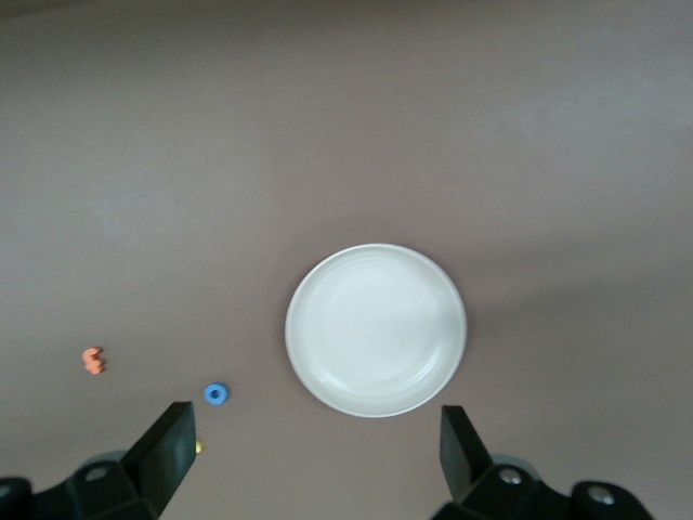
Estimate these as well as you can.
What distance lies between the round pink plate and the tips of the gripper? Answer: There isn't a round pink plate in this view.
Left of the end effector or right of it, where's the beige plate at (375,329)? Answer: right
